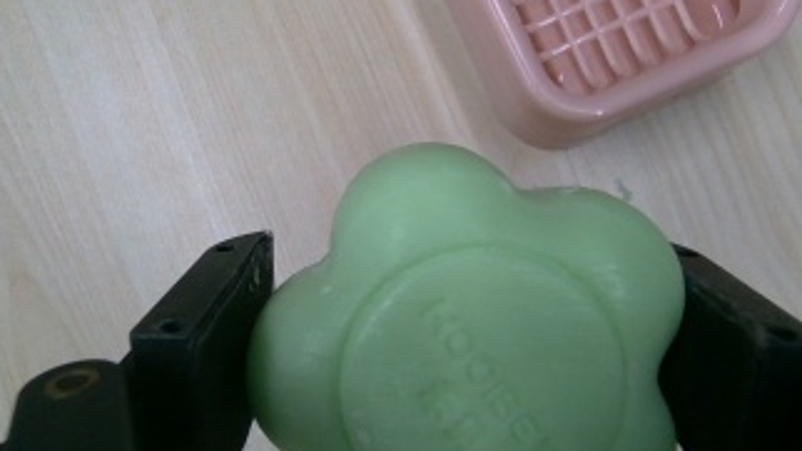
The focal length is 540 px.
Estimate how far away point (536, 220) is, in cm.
7.1
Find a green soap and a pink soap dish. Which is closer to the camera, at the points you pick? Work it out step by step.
Green soap: pixel (457, 350), depth ~ 6.7 cm
Pink soap dish: pixel (608, 16), depth ~ 16.7 cm
Comparison: 6.7 < 16.7
Closer to the camera: green soap
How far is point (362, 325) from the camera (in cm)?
6.8
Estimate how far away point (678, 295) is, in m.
0.075
